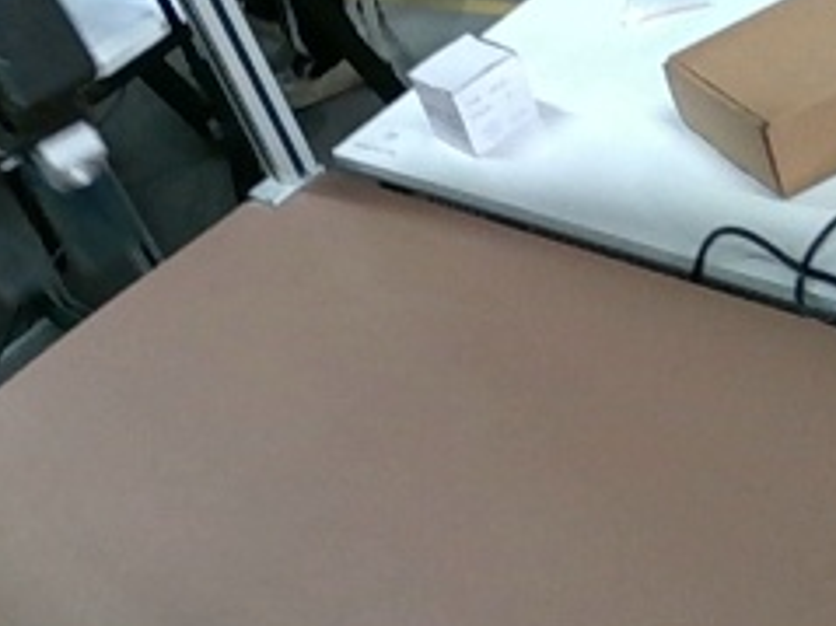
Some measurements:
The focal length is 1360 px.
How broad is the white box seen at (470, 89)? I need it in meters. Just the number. 0.1
